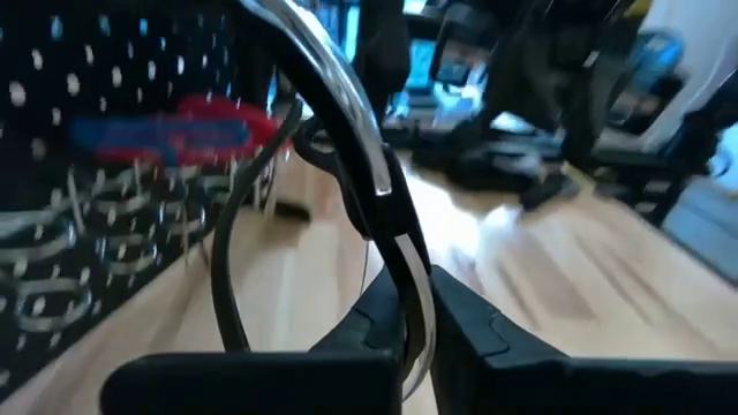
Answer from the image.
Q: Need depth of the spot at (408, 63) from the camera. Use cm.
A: 55.2
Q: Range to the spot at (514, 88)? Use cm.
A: 27.3
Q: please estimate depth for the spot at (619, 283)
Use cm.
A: 37.1
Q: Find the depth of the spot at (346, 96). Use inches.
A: 2.7
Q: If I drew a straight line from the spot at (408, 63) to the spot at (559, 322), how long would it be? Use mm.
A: 407
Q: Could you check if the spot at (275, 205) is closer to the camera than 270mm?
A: no
